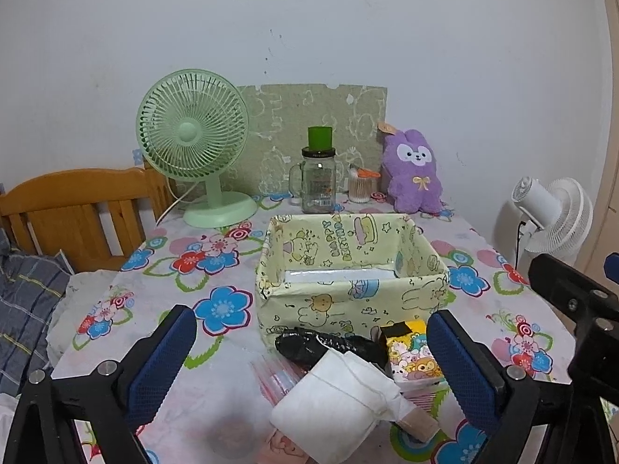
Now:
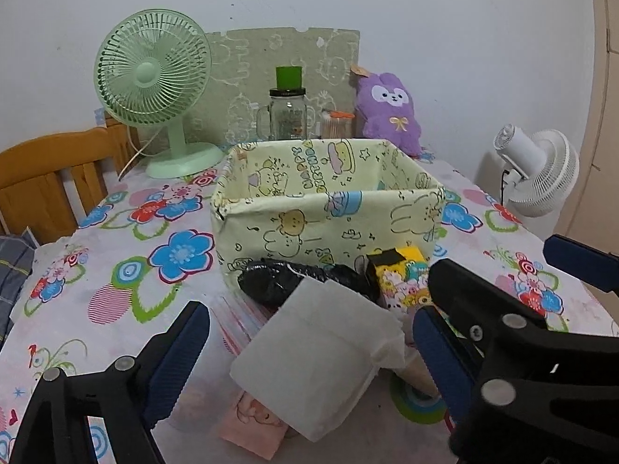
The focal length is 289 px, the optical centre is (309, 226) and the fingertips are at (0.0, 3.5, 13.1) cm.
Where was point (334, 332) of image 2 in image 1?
[348, 393]
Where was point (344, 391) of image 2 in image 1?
[352, 435]
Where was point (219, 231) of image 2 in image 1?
[262, 305]
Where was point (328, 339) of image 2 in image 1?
[343, 397]
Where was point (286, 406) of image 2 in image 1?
[308, 442]
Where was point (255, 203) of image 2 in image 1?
[293, 288]
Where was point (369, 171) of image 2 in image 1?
[389, 242]
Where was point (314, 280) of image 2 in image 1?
[336, 352]
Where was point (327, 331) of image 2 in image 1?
[343, 392]
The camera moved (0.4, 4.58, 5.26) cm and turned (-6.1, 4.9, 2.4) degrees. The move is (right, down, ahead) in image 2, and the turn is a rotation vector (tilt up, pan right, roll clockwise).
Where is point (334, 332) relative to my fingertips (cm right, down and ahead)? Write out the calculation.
Same point in image 1: (348, 393)
Lens distortion: too large to triangulate
Depth by eye ≈ 15.6 cm
Right of the camera ≈ 1.4 cm
Down from the camera ≈ 6.0 cm
Offset = (right, down, depth) − fingertips = (1.4, 6.0, 15.6) − (0.0, 3.5, 13.1) = (1.4, 2.5, 2.5) cm
If I closed now, would that point be between the fingertips? no
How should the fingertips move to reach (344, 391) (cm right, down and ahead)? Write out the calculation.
Same point in image 1: (352, 435)
Lens distortion: too large to triangulate
Depth by eye ≈ 13.6 cm
Right of the camera ≈ 1.9 cm
Down from the camera ≈ 8.9 cm
Offset = (right, down, depth) − fingertips = (1.9, 8.9, 13.6) − (0.0, 3.5, 13.1) = (1.9, 5.4, 0.5) cm
If I closed now, would that point be between the fingertips? no
